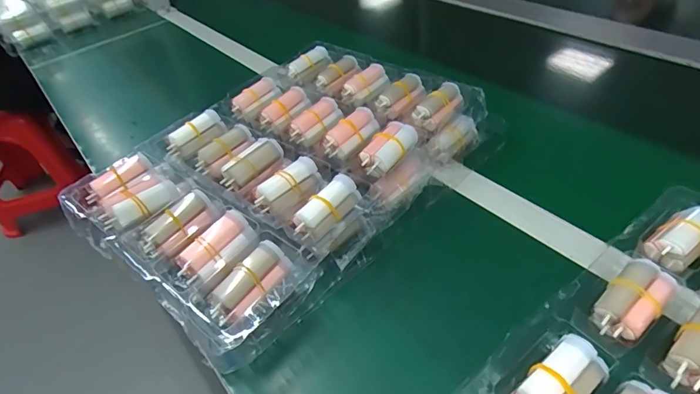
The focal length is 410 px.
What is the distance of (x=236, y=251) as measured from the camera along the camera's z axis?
1.167ft

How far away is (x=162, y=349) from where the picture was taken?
165.2 cm

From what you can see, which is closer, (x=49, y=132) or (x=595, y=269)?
(x=595, y=269)

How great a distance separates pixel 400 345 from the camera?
385 millimetres

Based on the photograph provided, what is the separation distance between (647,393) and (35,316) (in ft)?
6.40

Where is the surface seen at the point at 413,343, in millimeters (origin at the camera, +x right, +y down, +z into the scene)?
(60, 139, 389)

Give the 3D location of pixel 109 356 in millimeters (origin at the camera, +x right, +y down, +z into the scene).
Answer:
(-959, 636, 1635)

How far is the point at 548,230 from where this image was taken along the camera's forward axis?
0.46 metres

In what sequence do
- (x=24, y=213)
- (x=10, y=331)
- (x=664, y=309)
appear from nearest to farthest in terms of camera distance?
(x=664, y=309) → (x=24, y=213) → (x=10, y=331)

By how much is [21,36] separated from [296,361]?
0.71 meters

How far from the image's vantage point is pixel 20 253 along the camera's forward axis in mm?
1477

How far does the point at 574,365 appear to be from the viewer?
10.99 inches

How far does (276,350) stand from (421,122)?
0.926ft

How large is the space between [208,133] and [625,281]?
16.74 inches

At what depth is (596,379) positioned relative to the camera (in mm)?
279

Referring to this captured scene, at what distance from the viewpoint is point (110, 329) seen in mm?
1592

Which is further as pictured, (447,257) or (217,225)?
(447,257)

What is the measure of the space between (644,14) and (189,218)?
5.827ft

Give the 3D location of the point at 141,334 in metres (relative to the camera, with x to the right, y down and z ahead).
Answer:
(-0.825, 0.544, 1.620)

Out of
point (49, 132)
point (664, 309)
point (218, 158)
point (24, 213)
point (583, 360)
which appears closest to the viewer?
point (583, 360)

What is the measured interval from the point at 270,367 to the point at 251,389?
0.072 feet

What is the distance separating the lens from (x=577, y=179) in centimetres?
209.8

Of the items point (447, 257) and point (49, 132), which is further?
point (49, 132)
